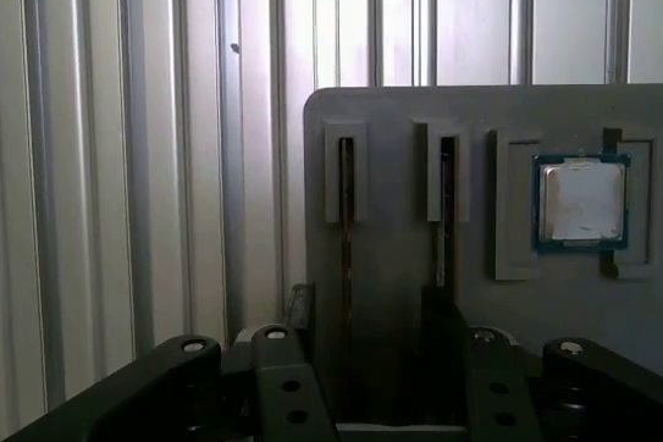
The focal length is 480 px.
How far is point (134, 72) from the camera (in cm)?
19.7
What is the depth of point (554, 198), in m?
0.18
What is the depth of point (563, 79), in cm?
19.4
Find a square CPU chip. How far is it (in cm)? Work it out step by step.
Pixel: (581, 214)
Endpoints: (581, 155), (581, 250)
Apparent size = 250 - 155 = 95 px
Real size ≈ 3.7 cm
Depth = focal length · real size / apparent size = 480 · 3.7 / 95 = 18.7 cm
